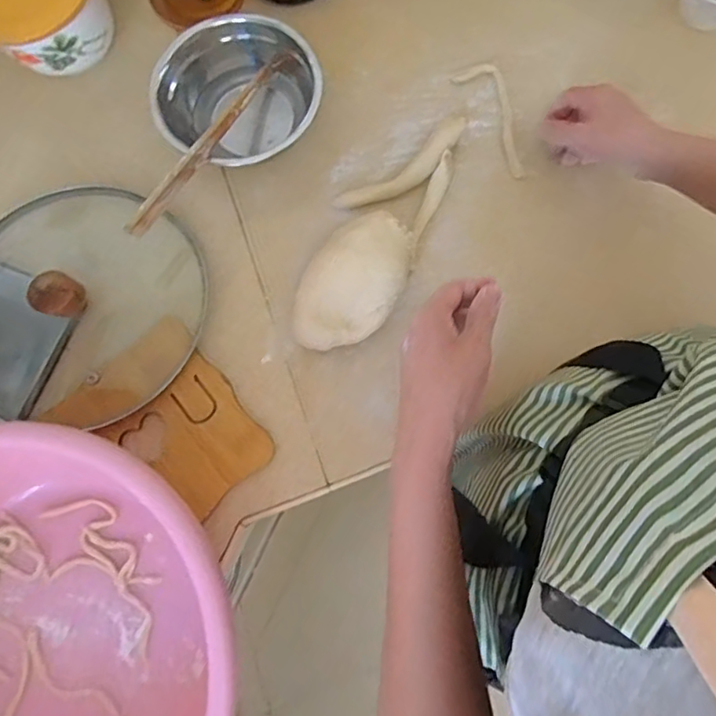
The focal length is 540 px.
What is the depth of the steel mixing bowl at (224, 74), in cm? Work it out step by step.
Opposite edges: (149, 90), (323, 90)
Real size ≈ 16.5 cm
Size in the image = 323 − 149 = 174 px
Distance = focal length × real size ÷ size in the image = 540 × 16.5 ÷ 174 = 51.2 cm
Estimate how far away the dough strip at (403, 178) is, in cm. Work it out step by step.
Opposite edges: (341, 208), (466, 119)
Real size ≈ 15.1 cm
Size in the image = √((466 − 341)² + (208 − 119)²) = 153 px
Distance = focal length × real size ÷ size in the image = 540 × 15.1 ÷ 153 = 53.3 cm
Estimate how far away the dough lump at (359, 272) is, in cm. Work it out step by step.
Opposite edges: (389, 212), (312, 351)
Real size ≈ 14.1 cm
Size in the image = √((389 − 312)² + (351 − 212)²) = 159 px
Distance = focal length × real size ÷ size in the image = 540 × 14.1 ÷ 159 = 47.9 cm
